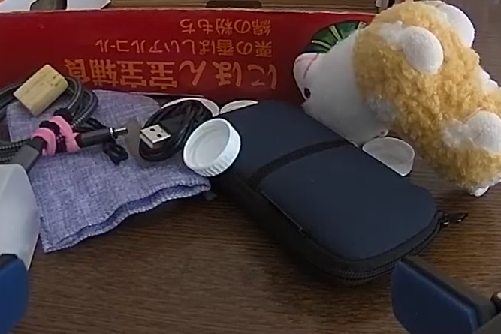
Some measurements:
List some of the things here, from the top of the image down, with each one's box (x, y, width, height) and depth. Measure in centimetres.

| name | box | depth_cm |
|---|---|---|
| purple cloth | [7, 91, 203, 161] | 28.0 |
| white bottle cap | [183, 118, 58, 59] | 28.2 |
| white bottle cap | [362, 137, 53, 39] | 30.6 |

